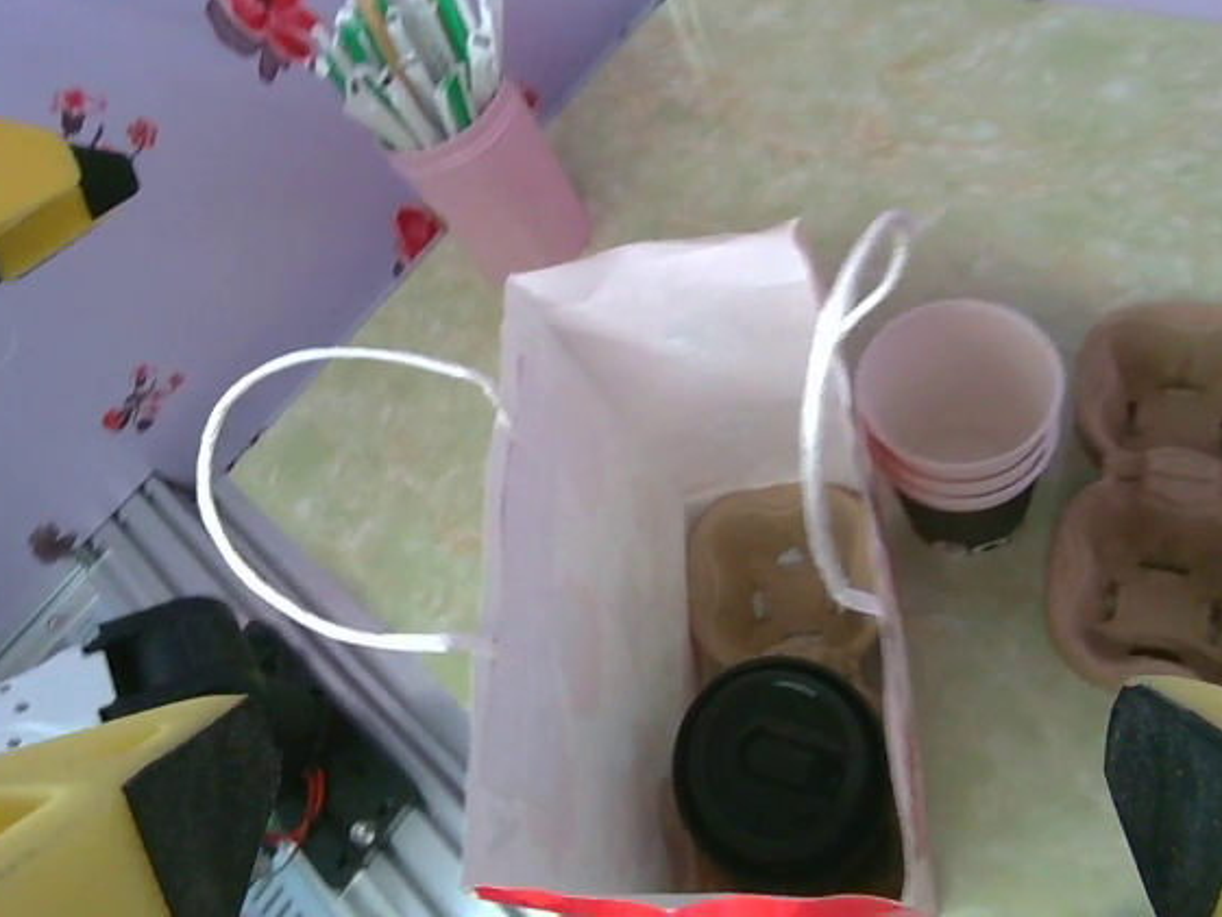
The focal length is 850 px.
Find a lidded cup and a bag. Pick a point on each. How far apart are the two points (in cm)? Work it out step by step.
Lidded cup: at (780, 769), depth ≈ 32.8 cm
Bag: at (626, 419), depth ≈ 41.0 cm
Offset across the image ≈ 14.9 cm
Depth offset = 41.0 - 32.8 = 8.2 cm
Total distance = sqrt(offset across the image^2 + depth offset^2) = sqrt(14.9^2 + 8.2^2) = 17.0 cm
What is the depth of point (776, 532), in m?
0.49
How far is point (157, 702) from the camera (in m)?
0.42
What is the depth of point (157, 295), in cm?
68.4
